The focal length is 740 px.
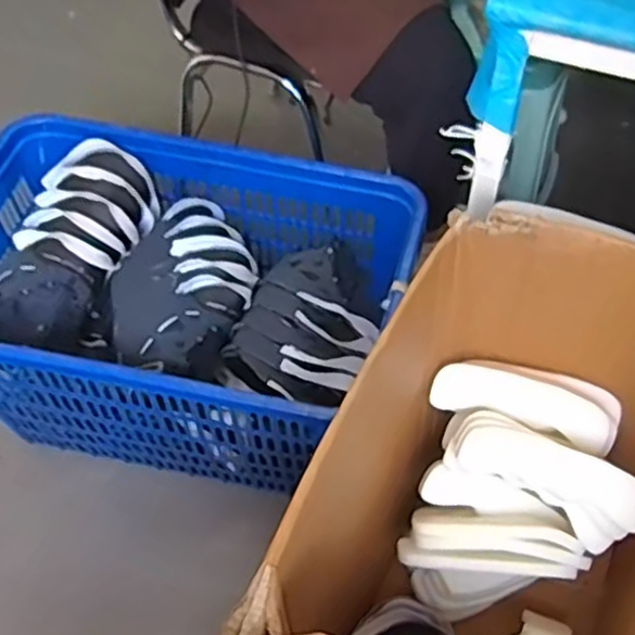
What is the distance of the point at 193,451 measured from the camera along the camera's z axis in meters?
1.251

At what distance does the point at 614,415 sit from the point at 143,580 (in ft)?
2.828

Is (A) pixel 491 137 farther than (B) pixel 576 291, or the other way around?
(A) pixel 491 137

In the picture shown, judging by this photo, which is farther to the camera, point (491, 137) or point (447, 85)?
point (447, 85)

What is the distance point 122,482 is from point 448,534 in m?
0.643

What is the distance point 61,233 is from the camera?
50.21 inches

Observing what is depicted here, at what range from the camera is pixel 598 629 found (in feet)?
3.635

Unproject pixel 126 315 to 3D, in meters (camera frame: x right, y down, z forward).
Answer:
(-0.308, 0.008, 1.279)

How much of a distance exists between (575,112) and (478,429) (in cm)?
164.2

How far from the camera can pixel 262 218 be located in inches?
56.80

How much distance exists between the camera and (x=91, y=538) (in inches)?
52.37

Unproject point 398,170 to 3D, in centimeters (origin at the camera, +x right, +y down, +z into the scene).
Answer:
(16.2, -26.5, 145.6)

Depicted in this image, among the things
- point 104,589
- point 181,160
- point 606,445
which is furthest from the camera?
point 181,160

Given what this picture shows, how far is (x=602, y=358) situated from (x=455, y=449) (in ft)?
0.866

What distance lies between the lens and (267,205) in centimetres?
142.7

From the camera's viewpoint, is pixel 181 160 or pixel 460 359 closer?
pixel 460 359

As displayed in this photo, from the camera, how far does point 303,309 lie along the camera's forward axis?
4.045ft

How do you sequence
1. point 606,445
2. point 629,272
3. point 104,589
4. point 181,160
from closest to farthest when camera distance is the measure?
point 629,272 → point 606,445 → point 104,589 → point 181,160

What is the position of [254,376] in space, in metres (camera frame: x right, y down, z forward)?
(-0.097, 0.102, 1.206)

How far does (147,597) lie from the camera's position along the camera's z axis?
4.247ft

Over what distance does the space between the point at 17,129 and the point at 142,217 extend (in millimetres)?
243

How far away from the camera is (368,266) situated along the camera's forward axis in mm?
1407

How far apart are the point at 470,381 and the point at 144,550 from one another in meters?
0.676
